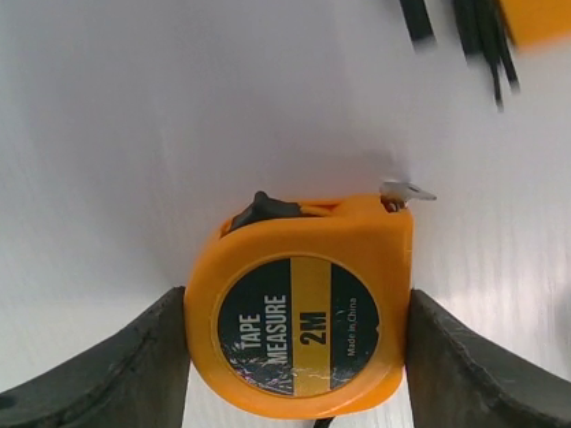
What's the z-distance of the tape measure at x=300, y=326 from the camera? 13.2 centimetres
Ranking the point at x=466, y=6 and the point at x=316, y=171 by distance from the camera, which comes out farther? The point at x=316, y=171
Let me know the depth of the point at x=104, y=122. 13.9 centimetres
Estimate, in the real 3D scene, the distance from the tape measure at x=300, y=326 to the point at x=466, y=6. 8.4 centimetres
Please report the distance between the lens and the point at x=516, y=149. 13.5 centimetres
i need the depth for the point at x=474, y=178 13.8 centimetres
